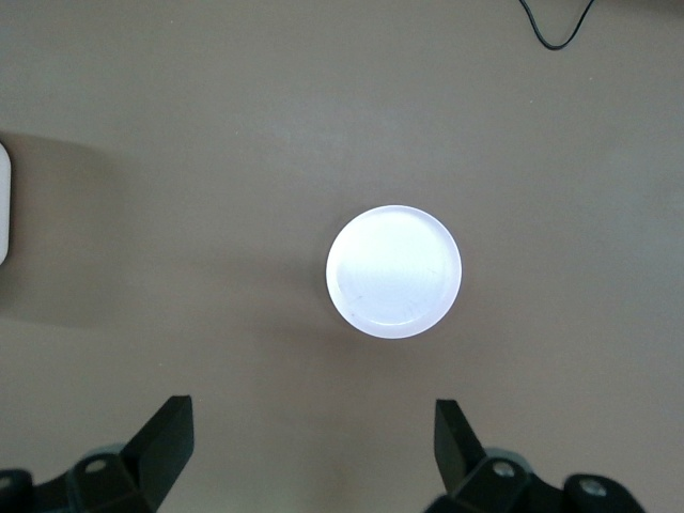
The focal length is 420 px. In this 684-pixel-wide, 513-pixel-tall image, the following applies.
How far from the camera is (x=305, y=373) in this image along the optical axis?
0.603 meters

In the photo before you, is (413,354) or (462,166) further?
(413,354)

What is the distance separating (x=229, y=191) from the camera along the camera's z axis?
0.565 metres

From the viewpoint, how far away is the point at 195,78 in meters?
0.544

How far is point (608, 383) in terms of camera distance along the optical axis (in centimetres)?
60.8

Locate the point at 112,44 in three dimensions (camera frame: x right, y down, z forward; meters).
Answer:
(-0.304, -0.281, 0.537)

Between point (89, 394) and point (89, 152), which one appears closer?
point (89, 152)

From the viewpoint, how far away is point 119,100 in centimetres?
54.8

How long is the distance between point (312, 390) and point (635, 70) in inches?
24.60

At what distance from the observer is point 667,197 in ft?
1.869

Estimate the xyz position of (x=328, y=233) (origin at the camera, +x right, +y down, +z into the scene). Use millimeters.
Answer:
(-22, -34, 574)

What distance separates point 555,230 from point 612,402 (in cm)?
27.8

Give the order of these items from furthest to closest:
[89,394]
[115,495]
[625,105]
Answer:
[89,394] > [625,105] > [115,495]

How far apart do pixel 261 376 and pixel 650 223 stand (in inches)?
23.40

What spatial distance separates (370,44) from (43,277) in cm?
55.6

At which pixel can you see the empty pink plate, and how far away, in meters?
(394, 273), 0.578 meters

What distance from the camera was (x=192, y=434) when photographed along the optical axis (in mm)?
159

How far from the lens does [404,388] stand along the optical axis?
607 millimetres
